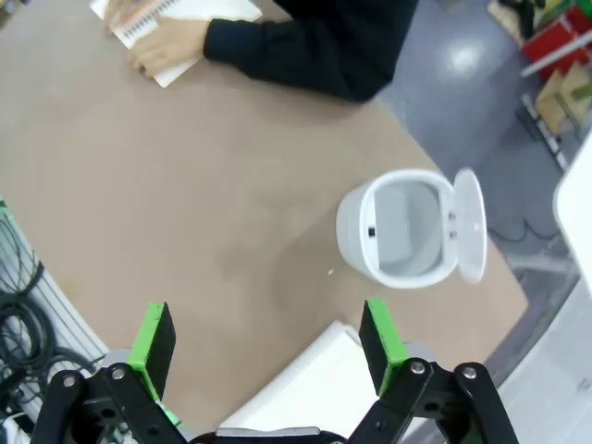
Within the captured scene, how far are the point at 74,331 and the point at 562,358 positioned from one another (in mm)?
1944

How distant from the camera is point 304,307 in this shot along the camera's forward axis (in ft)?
1.597

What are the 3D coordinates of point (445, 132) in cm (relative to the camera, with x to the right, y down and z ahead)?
(67.2, -43.8, 139.7)

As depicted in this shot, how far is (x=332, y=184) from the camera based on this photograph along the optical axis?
1.621ft

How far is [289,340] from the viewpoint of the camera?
0.484m

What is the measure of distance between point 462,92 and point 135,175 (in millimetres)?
1520

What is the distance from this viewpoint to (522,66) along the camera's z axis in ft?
4.693

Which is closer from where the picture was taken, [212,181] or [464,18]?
[212,181]

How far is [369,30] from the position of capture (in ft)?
1.293

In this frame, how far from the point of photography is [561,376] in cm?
113.5

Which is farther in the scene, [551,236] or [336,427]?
[551,236]

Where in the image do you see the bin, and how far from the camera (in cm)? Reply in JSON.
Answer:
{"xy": [405, 228], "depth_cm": 48.0}

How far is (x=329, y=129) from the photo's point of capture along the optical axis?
0.497 meters

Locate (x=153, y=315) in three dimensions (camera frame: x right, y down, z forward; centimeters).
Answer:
(-5.8, 3.5, 12.1)

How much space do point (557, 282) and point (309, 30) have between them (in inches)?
70.53

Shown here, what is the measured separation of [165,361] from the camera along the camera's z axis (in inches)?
4.60

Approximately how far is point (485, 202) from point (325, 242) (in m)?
1.245
